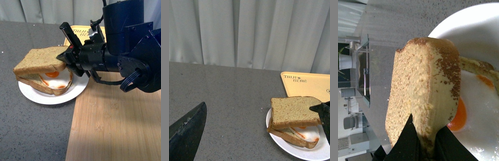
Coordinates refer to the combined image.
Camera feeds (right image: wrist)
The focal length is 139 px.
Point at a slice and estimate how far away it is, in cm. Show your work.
Position in the image: (424, 94)
Endpoints: (418, 137), (432, 37)
Apparent size = √((432 - 418)² + (137 - 37)²) = 101 px
Actual size ≈ 5.5 cm
Depth = focal length · actual size / apparent size = 139 · 5.5 / 101 = 7.6 cm
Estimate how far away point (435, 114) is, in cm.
6.8
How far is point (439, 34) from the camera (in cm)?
16.1
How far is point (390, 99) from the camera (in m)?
0.17
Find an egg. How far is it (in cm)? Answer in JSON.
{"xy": [480, 115], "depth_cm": 11.2}
